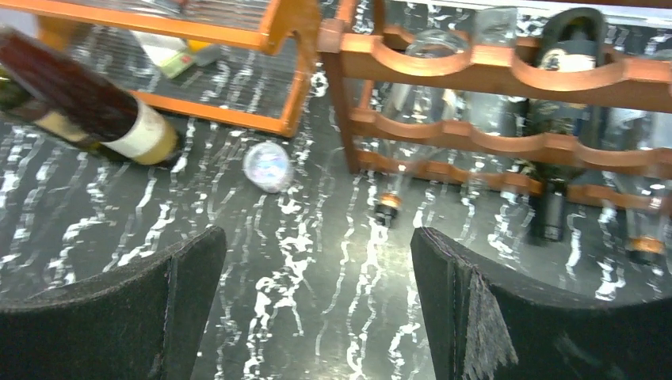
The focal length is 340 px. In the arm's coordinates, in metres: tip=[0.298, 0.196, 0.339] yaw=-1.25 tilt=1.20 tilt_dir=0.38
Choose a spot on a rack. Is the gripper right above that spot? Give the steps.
Rack: at (262, 29)
Spot straight below the gripper: (364, 282)
Gap right in the picture ≈ -0.090 m
Gap up in the picture ≈ 0.254 m
Picture right, in the arm's axes = (cos(yaw), sin(yaw)) = (cos(-1.25), sin(-1.25)) = (0.315, -0.949)
Picture up, in the arm's axes = (-sin(yaw), cos(yaw)) = (0.949, 0.315)
Move = gap right × picture right + gap up × picture up = -0.090 × (0.315, -0.949) + 0.254 × (0.949, 0.315) = (0.213, 0.165) m
New position = tip + move = (0.298, 0.196) + (0.213, 0.165) = (0.511, 0.361) m
Length of the move = √(0.213² + 0.165²) = 0.269 m
Lined up (within 0.02 m)? 0.269 ≥ 0.02, so no
